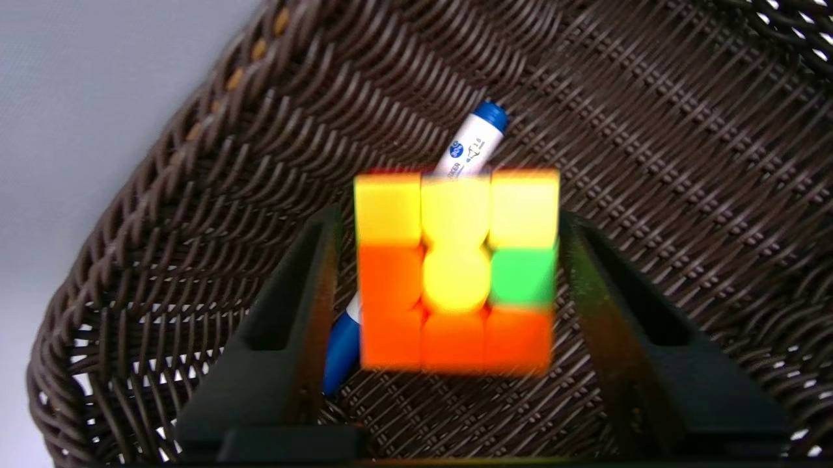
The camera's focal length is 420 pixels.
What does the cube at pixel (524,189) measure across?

1.9 centimetres

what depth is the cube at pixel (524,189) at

12.3 centimetres

